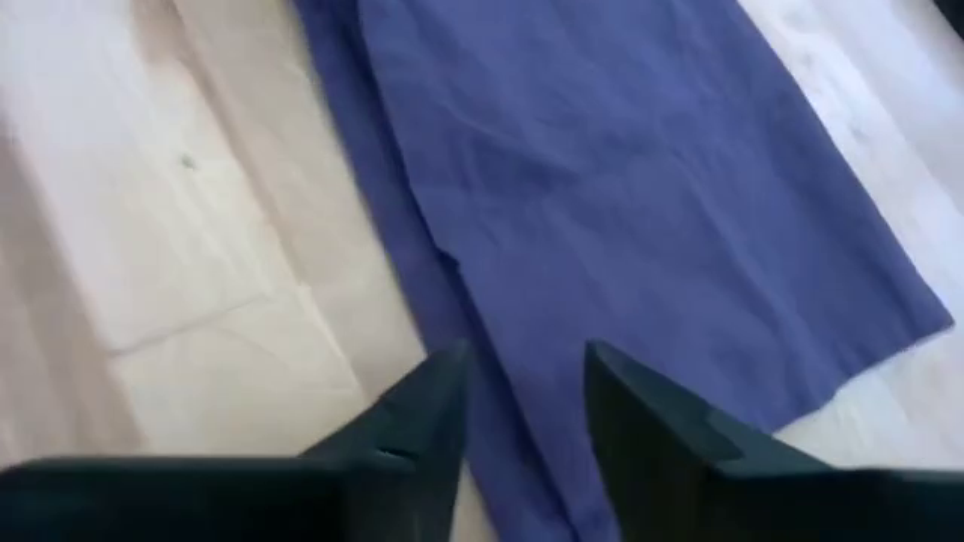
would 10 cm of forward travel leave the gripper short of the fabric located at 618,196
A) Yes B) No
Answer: B) No
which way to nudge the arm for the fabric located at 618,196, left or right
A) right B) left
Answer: A) right
